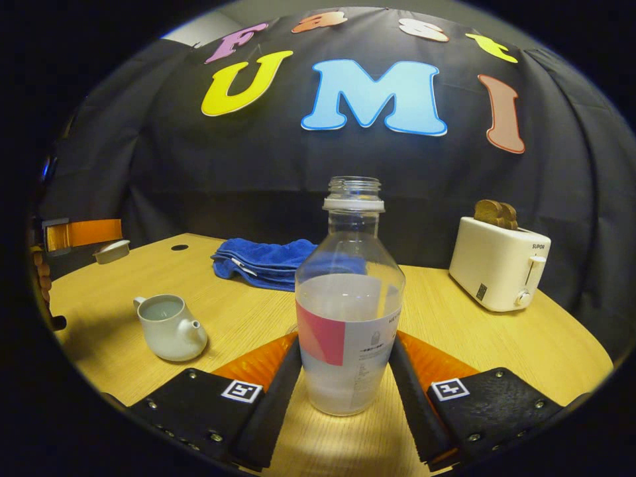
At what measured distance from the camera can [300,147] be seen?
1.639ft

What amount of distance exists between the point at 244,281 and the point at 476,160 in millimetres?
610

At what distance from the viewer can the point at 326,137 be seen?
47.2 cm

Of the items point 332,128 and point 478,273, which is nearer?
point 478,273

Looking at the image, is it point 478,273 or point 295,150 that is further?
point 295,150

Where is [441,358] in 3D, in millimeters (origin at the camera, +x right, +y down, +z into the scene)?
(67, 77, 86)

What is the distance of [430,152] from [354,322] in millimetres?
483

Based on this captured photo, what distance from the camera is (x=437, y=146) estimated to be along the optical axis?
0.398 meters

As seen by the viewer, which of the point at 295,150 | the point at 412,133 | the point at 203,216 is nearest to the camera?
the point at 412,133

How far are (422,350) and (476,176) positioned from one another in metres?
0.493

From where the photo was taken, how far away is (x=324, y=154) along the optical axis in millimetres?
486

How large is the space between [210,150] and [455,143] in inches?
28.11

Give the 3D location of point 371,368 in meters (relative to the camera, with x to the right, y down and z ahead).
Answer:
(0.029, 0.087, 0.102)

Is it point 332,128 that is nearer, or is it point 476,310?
point 476,310

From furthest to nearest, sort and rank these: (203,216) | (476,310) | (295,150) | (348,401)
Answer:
(203,216) → (295,150) → (476,310) → (348,401)

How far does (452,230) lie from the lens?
1.453 ft

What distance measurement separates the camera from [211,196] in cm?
62.8

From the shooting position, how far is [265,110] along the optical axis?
496mm

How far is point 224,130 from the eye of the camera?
549mm

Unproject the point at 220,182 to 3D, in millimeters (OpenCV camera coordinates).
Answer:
(-309, -198, 599)

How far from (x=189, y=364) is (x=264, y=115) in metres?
0.648

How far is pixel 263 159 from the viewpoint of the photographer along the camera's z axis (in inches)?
21.23

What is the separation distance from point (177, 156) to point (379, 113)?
2.406ft
